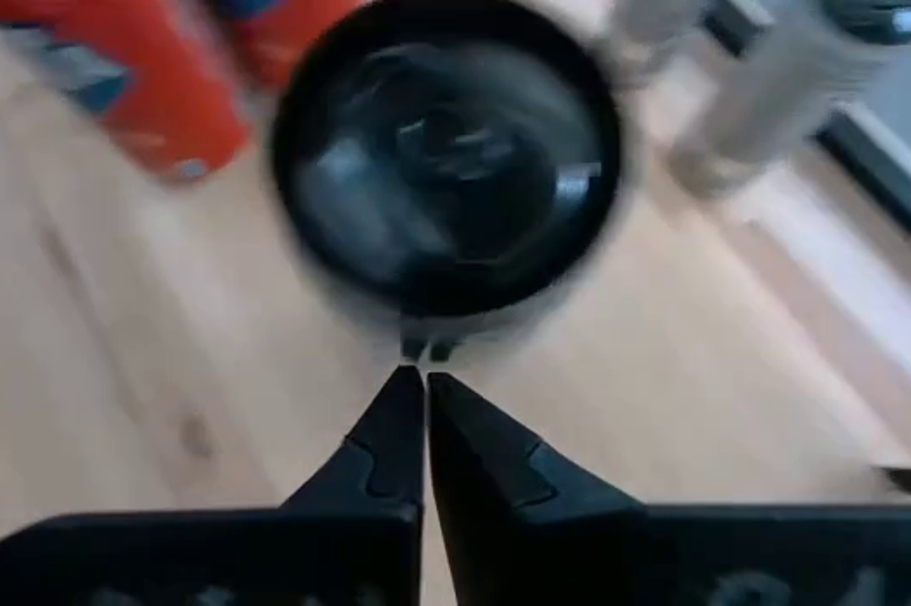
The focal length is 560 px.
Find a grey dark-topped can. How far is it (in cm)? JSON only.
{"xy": [851, 25], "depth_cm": 24.6}
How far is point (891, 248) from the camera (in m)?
0.370
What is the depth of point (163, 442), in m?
0.377
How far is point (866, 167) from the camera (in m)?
0.375
